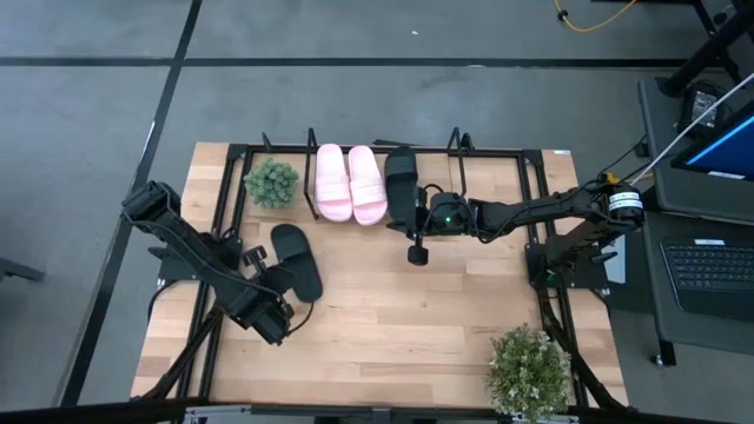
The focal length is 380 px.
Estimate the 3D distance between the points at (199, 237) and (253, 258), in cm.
13.3
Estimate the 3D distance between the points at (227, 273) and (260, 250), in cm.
17.2
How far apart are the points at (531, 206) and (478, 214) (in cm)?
11.5
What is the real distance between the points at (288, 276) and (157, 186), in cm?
31.2
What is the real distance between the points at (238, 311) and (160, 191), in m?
0.267
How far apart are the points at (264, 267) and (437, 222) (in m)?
0.411
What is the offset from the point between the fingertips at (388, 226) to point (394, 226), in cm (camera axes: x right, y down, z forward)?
1.4, -0.1, -2.0
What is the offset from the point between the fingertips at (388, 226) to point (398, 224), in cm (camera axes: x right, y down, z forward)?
2.6, -0.6, -1.4
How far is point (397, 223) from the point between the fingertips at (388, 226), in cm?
3.4
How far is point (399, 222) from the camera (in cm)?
92.4
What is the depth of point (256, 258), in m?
0.849
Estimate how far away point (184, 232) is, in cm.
65.7
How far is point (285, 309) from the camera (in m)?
0.855
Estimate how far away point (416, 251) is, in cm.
86.5
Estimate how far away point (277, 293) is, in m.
0.827
